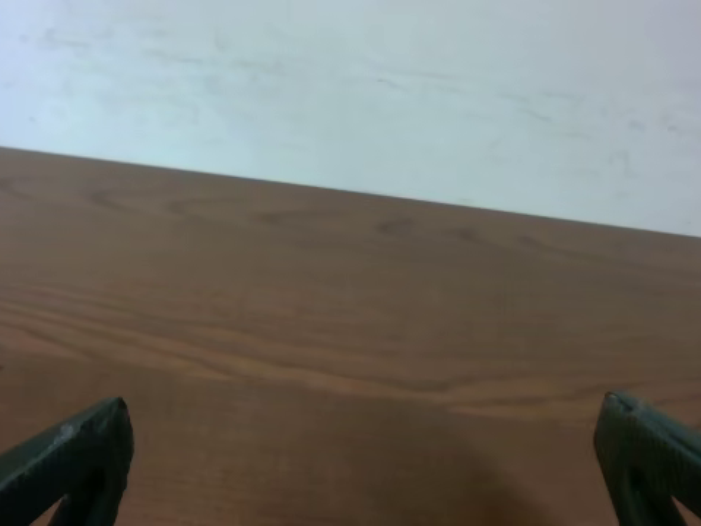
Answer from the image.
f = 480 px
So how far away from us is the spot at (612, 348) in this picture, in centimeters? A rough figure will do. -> Approximately 39 centimeters.
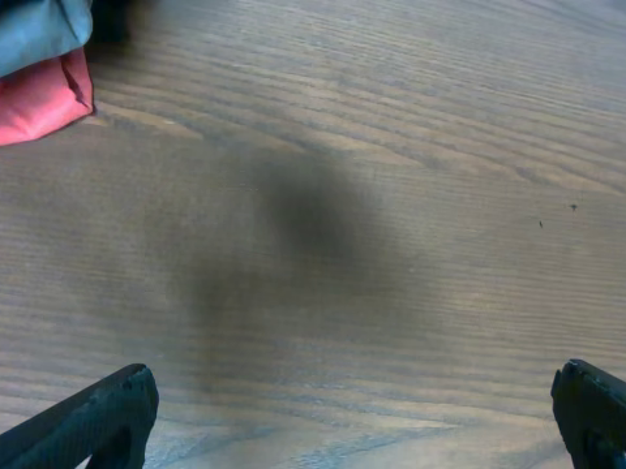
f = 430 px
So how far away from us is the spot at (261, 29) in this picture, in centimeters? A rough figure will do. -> Approximately 34 centimeters.
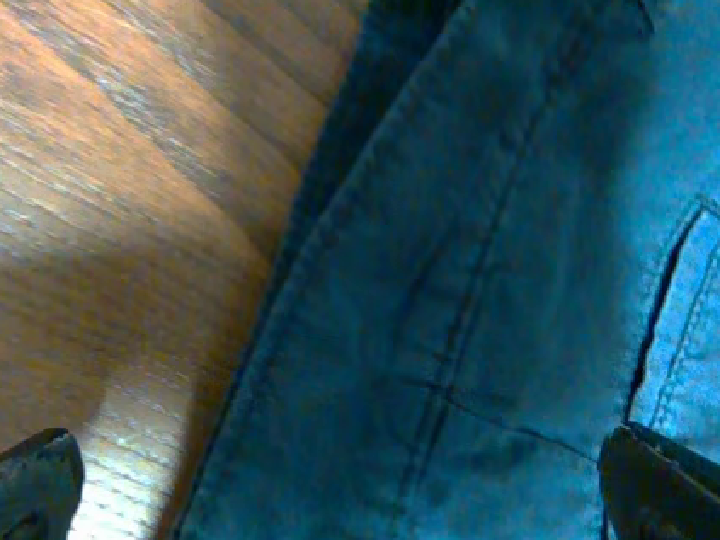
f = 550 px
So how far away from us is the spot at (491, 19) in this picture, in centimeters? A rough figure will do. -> Approximately 14 centimeters.
